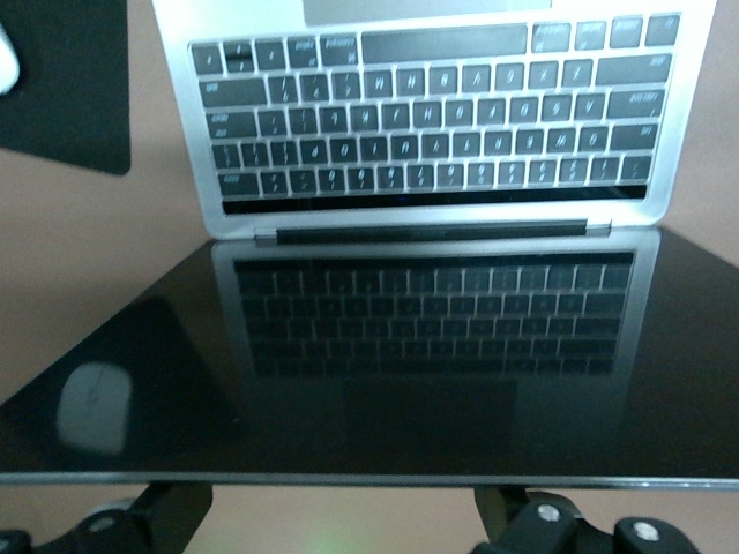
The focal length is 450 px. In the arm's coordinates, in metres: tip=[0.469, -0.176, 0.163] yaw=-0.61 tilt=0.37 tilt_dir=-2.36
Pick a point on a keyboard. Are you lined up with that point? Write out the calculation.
Keyboard: pixel (427, 127)
Going straight down, the gripper lands at: (373, 266)
Error right in the picture ≈ 0.035 m
Error up in the picture ≈ 0.093 m
Picture right, in the arm's axes = (cos(yaw), sin(yaw)) = (cos(-0.61), sin(-0.61)) = (0.820, -0.573)
Picture up, in the arm's axes = (-sin(yaw), cos(yaw)) = (0.573, 0.820)
Move = error right · picture right + error up · picture up = 0.035 · (0.820, -0.573) + 0.093 · (0.573, 0.820) = (0.082, 0.056) m
Goal = tip + move = (0.469, -0.176) + (0.082, 0.056) = (0.551, -0.120) m
Length of the move = √(0.082² + 0.056²) = 0.099 m
Lined up (within 0.02 m)? 0.099 ≥ 0.02, so no
